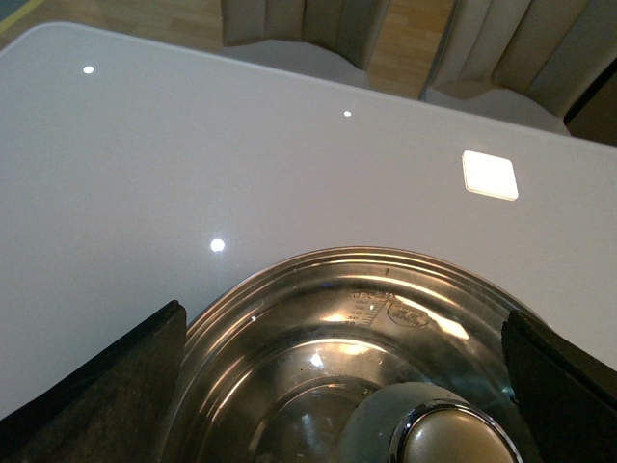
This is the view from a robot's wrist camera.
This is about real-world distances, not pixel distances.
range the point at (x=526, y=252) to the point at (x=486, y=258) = 6 centimetres
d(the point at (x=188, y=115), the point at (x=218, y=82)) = 8 centimetres
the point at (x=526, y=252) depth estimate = 44 centimetres
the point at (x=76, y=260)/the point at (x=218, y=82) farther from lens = The point at (x=218, y=82)
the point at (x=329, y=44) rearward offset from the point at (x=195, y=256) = 80 centimetres
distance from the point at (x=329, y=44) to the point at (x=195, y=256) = 103 centimetres
